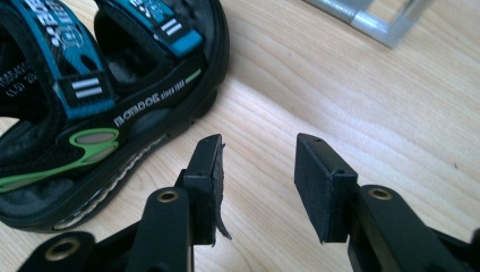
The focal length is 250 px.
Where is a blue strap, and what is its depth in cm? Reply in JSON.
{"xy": [82, 88], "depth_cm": 10.0}
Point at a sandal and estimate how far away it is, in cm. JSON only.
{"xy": [104, 96], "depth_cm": 10.7}
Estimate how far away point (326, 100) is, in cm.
17.3
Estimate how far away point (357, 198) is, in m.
0.070
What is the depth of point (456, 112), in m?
0.165
